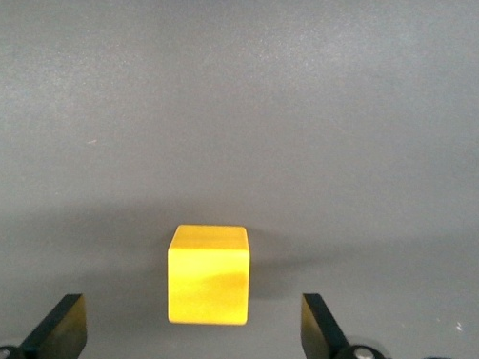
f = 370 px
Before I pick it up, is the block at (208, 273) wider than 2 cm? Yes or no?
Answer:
yes
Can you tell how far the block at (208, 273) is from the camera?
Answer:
About 22.3 cm.
